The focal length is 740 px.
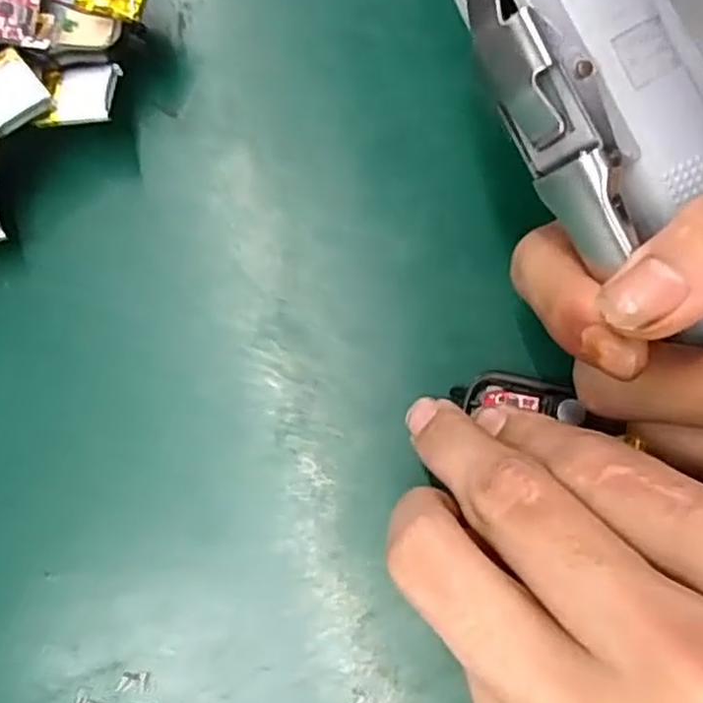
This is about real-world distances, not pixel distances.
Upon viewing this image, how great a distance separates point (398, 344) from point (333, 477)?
40mm

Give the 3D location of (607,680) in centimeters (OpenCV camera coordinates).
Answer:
(4.0, 5.1, 11.5)

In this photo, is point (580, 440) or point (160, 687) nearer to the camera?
point (580, 440)

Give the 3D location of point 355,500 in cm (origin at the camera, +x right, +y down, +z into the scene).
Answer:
(0.1, 3.8, 19.2)

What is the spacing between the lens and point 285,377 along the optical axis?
20.0 cm

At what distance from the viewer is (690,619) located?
0.11 meters

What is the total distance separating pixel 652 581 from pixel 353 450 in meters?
0.09

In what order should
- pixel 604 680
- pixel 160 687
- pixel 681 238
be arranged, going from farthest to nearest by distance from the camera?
1. pixel 160 687
2. pixel 681 238
3. pixel 604 680

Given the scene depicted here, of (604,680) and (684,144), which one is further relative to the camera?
(684,144)

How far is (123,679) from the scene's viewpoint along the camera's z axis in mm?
183

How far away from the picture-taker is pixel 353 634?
18.4 centimetres

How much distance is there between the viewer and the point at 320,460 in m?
0.20

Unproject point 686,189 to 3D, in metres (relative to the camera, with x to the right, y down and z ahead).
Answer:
(0.069, -0.033, 0.146)

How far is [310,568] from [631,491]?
0.09m

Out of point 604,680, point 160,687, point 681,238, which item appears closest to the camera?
point 604,680

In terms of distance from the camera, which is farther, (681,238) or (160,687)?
(160,687)

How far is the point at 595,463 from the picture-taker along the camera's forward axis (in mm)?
140

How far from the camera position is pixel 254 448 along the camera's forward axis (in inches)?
7.73

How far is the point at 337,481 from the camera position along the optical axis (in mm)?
193

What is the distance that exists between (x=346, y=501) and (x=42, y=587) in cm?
7.6

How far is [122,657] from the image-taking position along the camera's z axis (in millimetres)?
185

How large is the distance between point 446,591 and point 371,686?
0.07 meters

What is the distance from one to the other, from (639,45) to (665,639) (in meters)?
0.11
